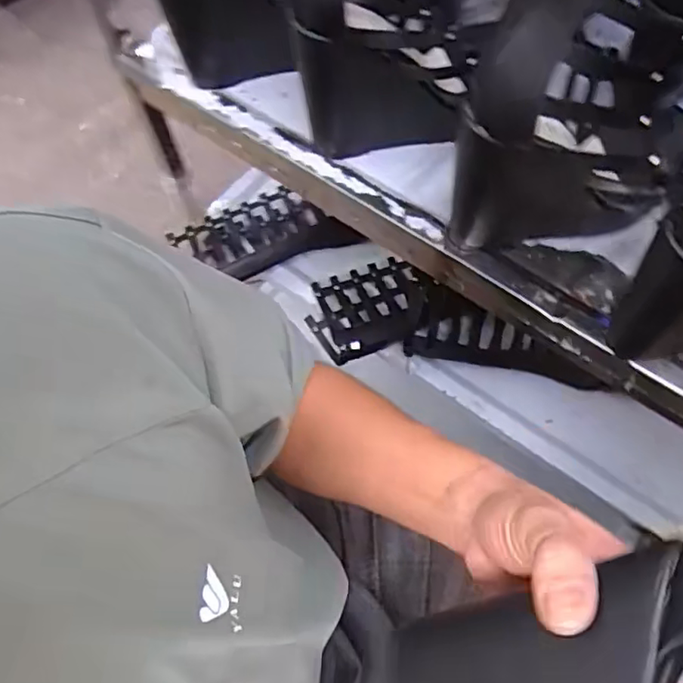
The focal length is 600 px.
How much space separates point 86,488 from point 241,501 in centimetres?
11.3

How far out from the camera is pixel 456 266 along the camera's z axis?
1.745 ft

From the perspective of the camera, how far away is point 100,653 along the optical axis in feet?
0.71

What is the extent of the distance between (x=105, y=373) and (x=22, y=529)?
0.208 feet

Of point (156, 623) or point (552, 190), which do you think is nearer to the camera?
point (156, 623)

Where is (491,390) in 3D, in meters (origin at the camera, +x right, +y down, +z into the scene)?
(0.197, 0.064, 0.766)

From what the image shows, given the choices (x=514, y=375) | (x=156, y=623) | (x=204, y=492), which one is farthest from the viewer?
(x=514, y=375)

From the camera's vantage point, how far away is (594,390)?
2.379 feet

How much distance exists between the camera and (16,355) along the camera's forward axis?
216mm

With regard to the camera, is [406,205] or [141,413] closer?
[141,413]

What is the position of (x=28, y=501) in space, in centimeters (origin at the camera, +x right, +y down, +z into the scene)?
(-10.3, 5.3, 20.5)

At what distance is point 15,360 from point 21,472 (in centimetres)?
3.9

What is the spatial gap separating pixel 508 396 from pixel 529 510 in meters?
0.52

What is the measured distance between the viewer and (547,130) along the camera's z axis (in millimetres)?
396

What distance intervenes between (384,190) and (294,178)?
9.7 cm

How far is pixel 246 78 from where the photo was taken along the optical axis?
0.65m

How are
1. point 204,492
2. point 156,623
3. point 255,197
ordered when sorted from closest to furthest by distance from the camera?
1. point 156,623
2. point 204,492
3. point 255,197

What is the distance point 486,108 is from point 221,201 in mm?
566

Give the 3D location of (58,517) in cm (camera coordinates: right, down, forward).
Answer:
(-9.7, 6.1, 21.2)

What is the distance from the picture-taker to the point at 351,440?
1.274ft

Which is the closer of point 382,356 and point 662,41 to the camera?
point 662,41

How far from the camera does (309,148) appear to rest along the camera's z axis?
59.4 centimetres

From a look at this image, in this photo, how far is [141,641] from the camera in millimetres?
233
